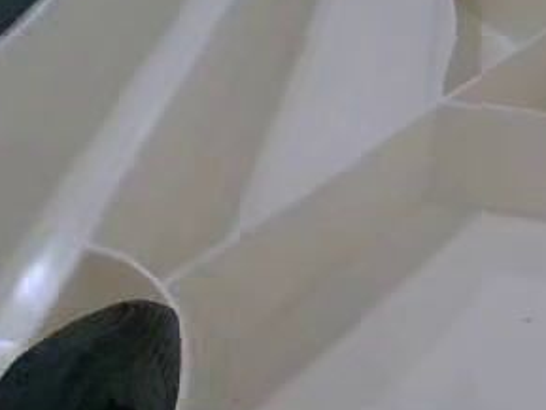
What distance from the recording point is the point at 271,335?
0.181 meters

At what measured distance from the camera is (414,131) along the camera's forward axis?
201mm

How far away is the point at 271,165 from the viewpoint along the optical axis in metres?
0.225

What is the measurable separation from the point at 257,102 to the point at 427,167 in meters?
0.060

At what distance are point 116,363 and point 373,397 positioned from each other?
0.099 m

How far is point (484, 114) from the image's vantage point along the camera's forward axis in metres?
0.199

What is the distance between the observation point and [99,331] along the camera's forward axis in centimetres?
8.8

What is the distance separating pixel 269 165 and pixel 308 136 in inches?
0.68

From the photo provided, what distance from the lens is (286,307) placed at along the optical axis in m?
0.186

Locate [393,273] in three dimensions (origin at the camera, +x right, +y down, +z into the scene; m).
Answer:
(0.031, 0.018, 0.197)

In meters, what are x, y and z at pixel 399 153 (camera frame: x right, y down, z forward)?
(0.033, -0.014, 0.201)

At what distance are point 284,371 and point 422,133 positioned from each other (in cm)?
7.4

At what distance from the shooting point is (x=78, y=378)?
0.077 m

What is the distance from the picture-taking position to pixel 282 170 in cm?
22.3

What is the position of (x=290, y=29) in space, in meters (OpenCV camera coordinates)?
(0.006, -0.062, 0.273)

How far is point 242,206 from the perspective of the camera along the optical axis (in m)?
0.213
